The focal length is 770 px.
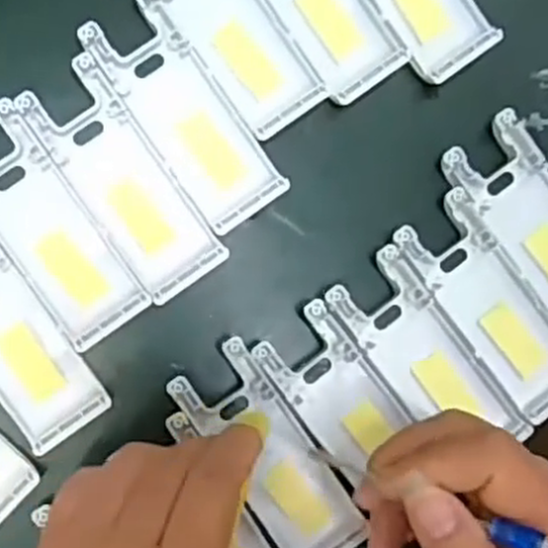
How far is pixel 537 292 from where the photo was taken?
1.192 feet

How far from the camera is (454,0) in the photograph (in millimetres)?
360

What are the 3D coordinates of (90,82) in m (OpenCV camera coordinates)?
(-0.079, -0.082, 0.326)

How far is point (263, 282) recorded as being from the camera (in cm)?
35.0

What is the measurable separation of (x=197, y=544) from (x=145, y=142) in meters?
0.17

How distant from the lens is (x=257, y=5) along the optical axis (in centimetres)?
34.6

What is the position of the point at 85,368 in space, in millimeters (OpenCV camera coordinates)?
(-81, 41, 324)

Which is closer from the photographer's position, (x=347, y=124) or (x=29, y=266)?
(x=29, y=266)

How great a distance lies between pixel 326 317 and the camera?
1.122 ft

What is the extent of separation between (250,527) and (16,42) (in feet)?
0.78

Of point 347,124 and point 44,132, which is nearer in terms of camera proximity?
point 44,132

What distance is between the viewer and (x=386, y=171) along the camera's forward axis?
1.187 feet

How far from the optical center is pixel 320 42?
1.146 ft

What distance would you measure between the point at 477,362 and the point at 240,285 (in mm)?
112

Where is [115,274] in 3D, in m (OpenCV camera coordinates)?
(-0.069, 0.000, 0.330)

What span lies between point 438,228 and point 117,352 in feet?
0.51

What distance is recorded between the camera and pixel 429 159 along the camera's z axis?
1.184ft

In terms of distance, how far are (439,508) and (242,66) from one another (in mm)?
202

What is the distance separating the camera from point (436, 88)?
360 mm
